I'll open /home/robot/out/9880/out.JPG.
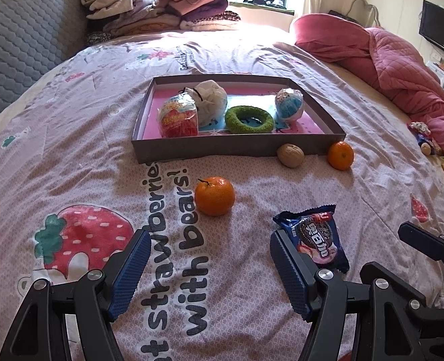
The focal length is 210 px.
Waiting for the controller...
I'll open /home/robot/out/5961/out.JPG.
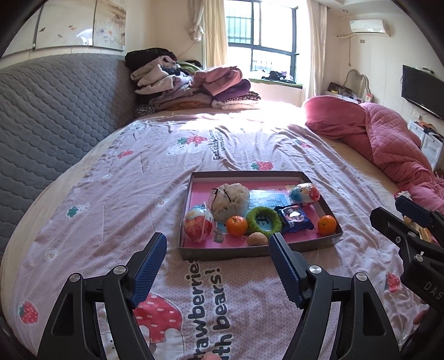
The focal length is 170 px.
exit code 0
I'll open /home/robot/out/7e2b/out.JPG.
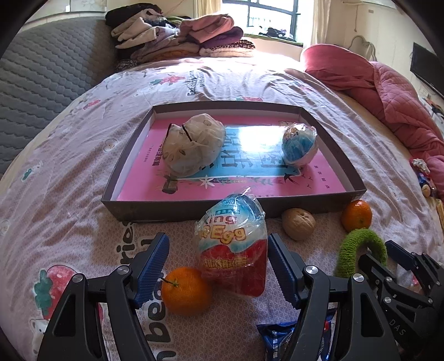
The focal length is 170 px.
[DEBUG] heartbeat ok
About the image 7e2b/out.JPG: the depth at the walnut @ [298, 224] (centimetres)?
~13.9 centimetres.
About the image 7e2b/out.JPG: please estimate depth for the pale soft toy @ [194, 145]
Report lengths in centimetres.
~19.4 centimetres.
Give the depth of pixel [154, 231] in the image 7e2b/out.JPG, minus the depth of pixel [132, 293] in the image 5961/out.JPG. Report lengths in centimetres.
9.6 centimetres.
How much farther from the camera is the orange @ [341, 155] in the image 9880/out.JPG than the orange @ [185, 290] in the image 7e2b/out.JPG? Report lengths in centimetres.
15.1 centimetres.
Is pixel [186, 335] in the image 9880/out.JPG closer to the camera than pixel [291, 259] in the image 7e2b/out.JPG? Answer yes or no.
No.
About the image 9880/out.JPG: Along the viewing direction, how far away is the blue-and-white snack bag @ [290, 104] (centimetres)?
~28.9 centimetres.
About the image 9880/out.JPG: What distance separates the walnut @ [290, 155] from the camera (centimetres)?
~24.0 centimetres.
